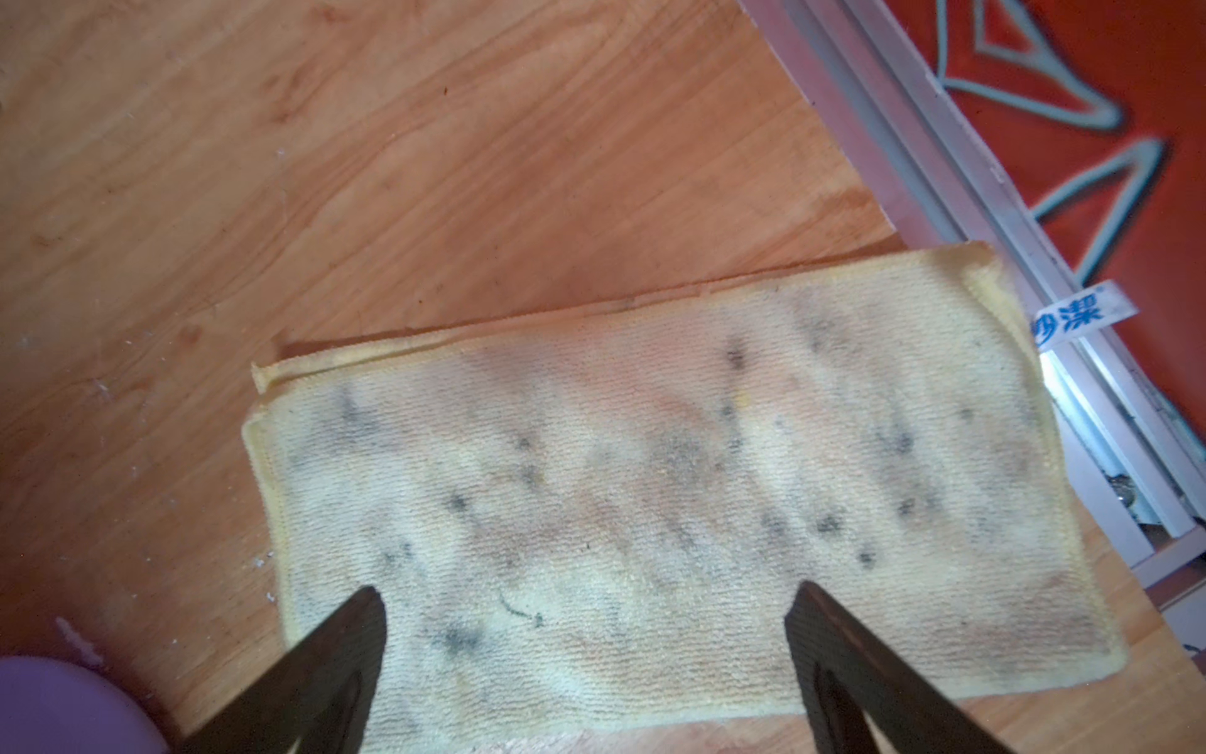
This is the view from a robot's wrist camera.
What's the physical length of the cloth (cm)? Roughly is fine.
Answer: Looks like 30 centimetres.
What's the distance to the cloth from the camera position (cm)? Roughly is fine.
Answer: I'd estimate 17 centimetres.
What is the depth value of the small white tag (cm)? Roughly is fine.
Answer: About 15 centimetres from the camera.
